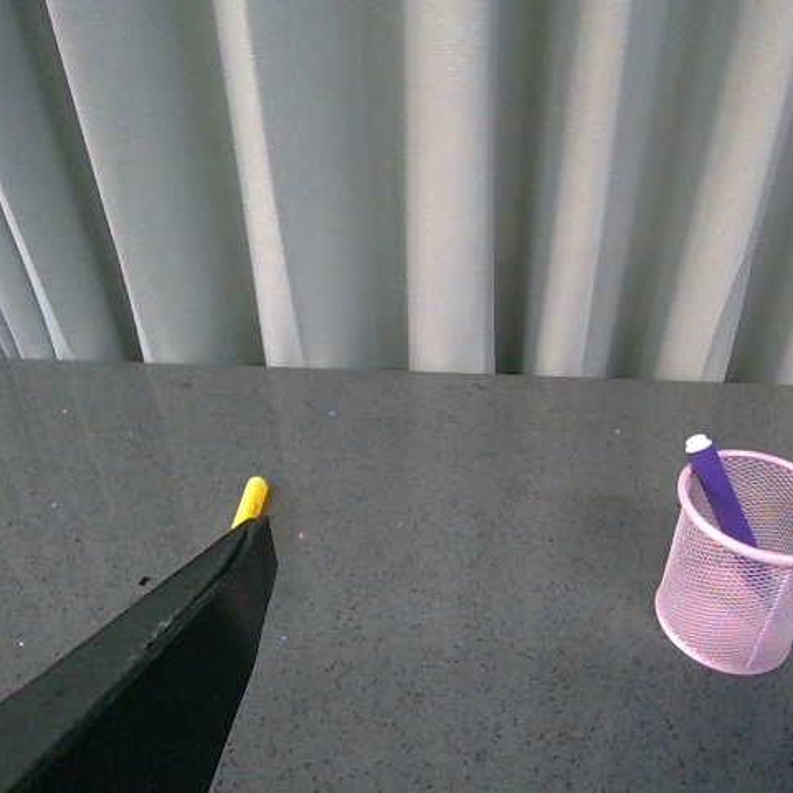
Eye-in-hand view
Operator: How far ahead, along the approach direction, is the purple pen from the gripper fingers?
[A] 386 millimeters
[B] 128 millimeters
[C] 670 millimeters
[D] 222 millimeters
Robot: D
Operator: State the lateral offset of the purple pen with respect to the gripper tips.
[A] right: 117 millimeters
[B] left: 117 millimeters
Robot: A
